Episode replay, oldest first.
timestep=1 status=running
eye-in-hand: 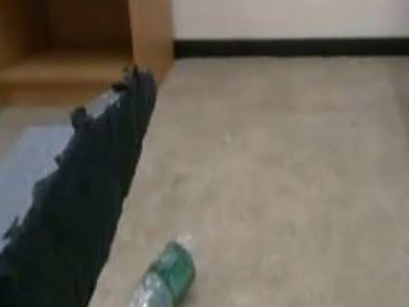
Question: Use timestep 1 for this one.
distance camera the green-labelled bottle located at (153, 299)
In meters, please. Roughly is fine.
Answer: 0.8 meters.

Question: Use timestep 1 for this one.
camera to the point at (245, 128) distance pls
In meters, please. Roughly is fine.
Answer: 1.2 meters.

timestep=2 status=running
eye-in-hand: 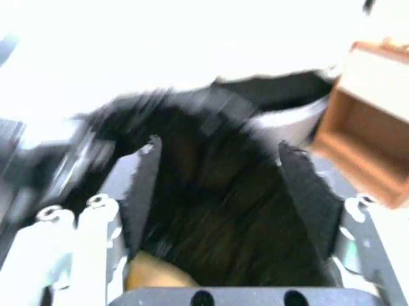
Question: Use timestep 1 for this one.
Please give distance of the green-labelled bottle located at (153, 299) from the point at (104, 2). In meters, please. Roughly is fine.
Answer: 1.0 meters.

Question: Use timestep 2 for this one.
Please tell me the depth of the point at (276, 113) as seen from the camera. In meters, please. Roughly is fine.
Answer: 0.8 meters.

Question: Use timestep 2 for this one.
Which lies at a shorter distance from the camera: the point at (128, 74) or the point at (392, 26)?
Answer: The point at (128, 74).

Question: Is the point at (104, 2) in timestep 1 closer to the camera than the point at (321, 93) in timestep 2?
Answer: No.

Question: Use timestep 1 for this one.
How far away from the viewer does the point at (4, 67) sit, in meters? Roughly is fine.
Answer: 1.5 meters.

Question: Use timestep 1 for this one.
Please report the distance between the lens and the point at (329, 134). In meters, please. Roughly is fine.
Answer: 1.2 meters.

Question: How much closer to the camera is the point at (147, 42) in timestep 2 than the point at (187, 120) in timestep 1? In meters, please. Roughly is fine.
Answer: 0.9 meters.

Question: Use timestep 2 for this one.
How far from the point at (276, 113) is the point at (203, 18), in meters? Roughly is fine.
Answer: 0.5 meters.

